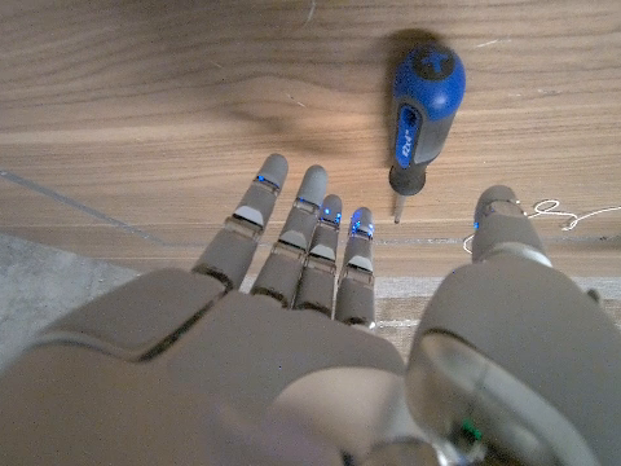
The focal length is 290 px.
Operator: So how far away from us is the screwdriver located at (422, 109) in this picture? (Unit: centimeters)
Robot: 12.7 centimeters.
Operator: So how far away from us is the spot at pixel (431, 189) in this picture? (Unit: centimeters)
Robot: 26.1 centimeters.
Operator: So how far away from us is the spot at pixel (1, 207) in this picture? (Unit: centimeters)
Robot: 37.8 centimeters.
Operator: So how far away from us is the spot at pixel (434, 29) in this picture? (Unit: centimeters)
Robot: 12.7 centimeters.
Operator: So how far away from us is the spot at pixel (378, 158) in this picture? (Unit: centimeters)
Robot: 22.2 centimeters.
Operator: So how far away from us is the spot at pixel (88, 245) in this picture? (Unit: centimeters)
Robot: 51.1 centimeters.
